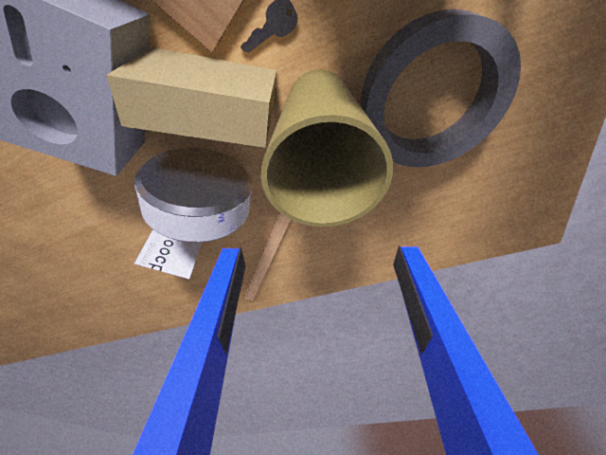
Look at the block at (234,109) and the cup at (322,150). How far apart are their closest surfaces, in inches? about 0.2 inches
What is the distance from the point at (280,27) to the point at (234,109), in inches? about 2.8 inches
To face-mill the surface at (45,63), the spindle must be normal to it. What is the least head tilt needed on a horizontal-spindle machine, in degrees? about 90 degrees
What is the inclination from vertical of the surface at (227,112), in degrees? about 90 degrees
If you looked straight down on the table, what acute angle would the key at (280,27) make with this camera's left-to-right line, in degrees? about 31 degrees
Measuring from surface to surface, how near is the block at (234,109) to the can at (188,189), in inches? about 1.6 inches
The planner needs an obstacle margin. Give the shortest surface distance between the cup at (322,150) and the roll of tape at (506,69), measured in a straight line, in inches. about 0.3 inches
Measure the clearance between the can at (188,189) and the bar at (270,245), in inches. about 1.8 inches
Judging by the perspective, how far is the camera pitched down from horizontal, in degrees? about 46 degrees
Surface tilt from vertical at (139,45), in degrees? about 0 degrees
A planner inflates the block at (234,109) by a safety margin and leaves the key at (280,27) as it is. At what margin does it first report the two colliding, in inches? about 0.3 inches
